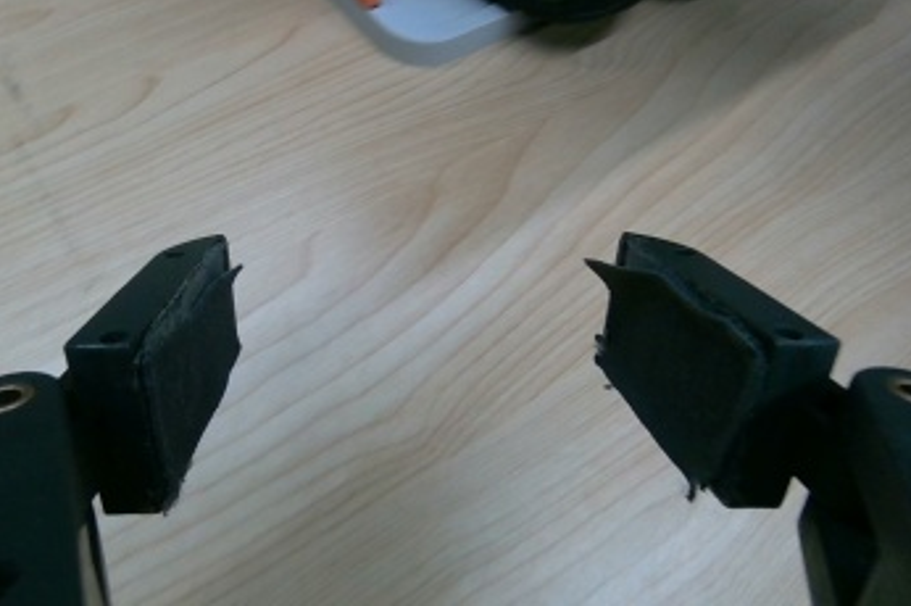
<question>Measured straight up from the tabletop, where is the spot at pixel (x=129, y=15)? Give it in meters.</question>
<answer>0.000</answer>
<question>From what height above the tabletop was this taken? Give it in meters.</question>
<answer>0.162</answer>
